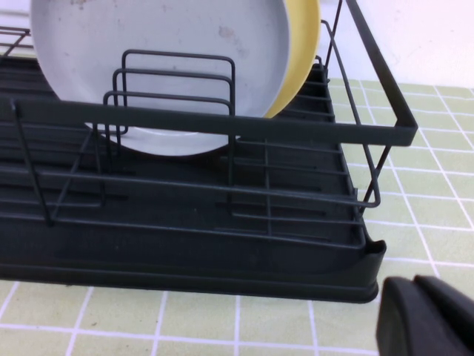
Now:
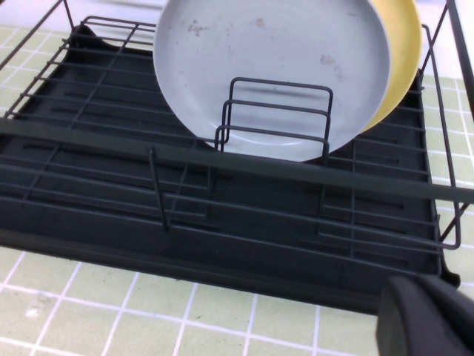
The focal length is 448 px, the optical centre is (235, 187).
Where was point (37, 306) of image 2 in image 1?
out of view
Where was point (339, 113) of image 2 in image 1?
[245, 94]
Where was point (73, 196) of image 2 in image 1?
out of view
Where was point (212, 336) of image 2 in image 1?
[111, 344]
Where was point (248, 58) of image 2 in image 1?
[141, 34]
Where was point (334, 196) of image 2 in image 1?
[249, 184]
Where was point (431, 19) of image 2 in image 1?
[329, 16]
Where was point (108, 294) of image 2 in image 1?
out of view
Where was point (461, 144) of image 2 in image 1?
hidden
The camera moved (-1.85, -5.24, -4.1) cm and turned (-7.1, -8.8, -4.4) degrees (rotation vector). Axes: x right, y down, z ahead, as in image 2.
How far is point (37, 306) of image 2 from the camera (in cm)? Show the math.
In image 1: out of view, so can't triangulate
Depth ~ 32.4 cm
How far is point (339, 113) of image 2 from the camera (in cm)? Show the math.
In image 1: (245, 94)
Lens distortion: small
Corrected for the turn = (245, 94) rotated by (7.1, 8.8, 4.4) degrees = (326, 36)
Disparity in y = 36 - 113 = -77 px
Pixels from centre = 36 - 187 = -151 px
Depth = (focal length * move down - pixels from centre * move ahead) / disparity = (448 * (-5.24) - (-151) * (-4.1)) / (-77) = (-2347.52 - 619.1) / (-77) = -2966.62 / (-77) = 38.5 cm
